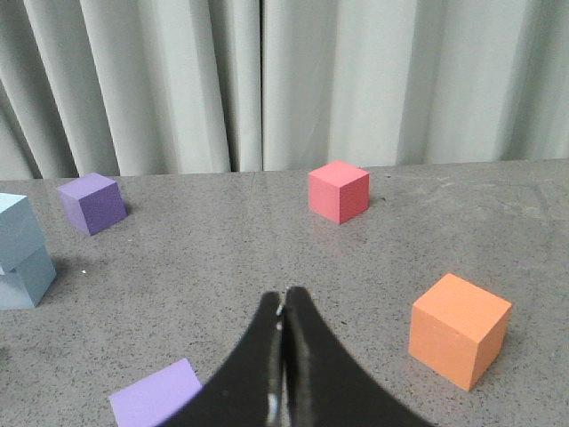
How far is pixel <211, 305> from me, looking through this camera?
484 millimeters

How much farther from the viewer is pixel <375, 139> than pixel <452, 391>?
375 millimeters

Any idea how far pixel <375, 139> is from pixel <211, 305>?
423 millimeters

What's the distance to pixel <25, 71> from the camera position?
712 millimeters

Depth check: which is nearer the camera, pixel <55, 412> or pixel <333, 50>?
Pixel <55, 412>

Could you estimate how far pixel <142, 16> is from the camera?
675 millimeters

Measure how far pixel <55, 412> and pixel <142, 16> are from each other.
551 millimeters

